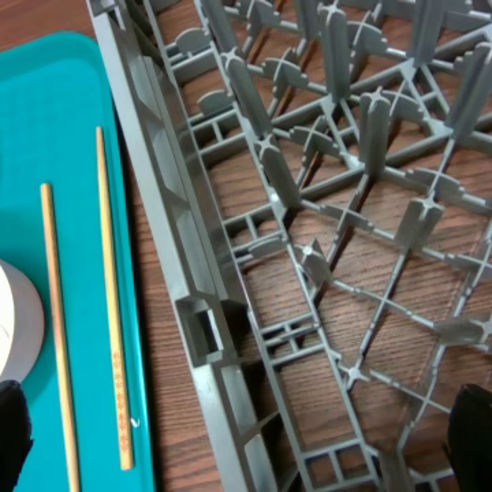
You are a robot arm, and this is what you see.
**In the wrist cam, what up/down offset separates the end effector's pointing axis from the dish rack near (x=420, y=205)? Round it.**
1 centimetre up

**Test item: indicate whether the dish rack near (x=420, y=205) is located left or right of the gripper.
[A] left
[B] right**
[B]

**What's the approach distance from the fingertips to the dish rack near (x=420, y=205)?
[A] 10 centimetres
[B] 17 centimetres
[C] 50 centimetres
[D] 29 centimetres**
[A]

